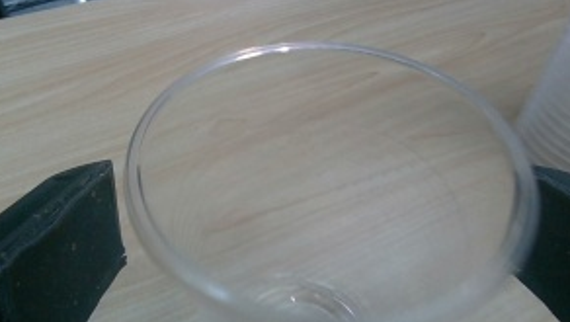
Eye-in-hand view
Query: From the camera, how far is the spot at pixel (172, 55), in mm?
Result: 276 millimeters
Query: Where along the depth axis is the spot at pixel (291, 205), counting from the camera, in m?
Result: 0.180 meters
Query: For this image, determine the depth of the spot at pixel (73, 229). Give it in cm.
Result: 7.5 centimeters
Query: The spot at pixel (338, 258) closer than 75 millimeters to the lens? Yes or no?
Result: no
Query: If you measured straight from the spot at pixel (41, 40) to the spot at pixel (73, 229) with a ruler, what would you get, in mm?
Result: 266 millimeters
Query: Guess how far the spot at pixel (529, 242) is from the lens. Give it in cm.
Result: 8.7 centimeters
